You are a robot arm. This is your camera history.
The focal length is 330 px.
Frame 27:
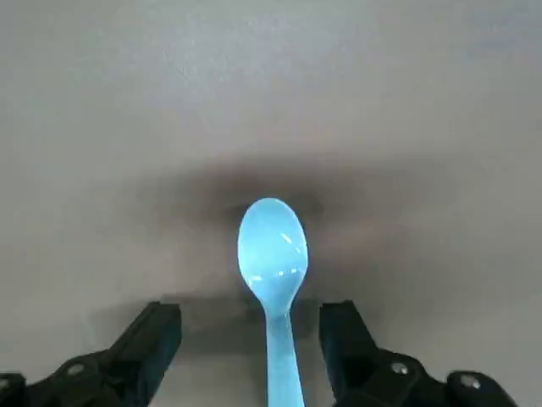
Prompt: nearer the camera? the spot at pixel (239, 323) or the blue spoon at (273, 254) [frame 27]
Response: blue spoon at (273, 254)

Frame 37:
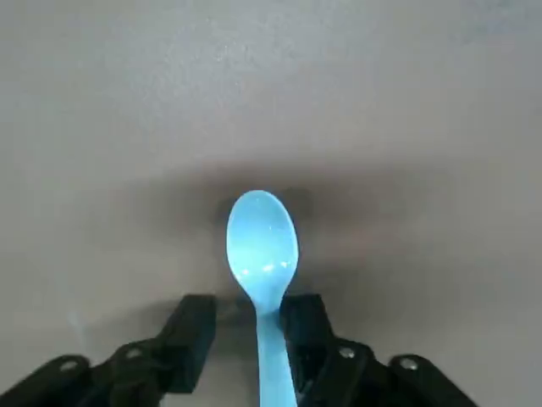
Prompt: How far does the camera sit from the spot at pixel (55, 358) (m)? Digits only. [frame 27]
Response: 0.172

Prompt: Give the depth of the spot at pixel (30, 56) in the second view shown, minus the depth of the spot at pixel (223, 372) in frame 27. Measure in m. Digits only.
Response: -0.040

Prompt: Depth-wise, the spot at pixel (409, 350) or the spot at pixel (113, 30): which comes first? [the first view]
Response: spot at pixel (113, 30)

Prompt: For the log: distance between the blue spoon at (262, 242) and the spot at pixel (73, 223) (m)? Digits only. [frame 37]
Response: 0.090

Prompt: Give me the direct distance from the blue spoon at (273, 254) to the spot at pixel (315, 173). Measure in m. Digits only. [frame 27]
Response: 0.041

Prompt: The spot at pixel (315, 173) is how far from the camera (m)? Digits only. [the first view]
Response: 0.150

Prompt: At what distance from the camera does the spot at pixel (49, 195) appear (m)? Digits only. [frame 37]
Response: 0.150

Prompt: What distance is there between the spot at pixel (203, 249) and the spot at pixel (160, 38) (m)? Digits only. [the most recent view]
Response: 0.094

